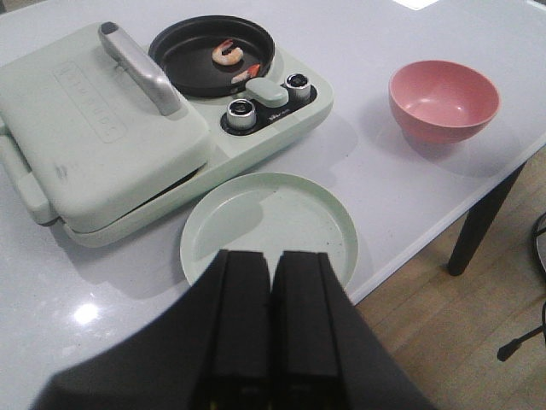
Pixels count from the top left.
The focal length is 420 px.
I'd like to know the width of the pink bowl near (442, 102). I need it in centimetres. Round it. 13 cm
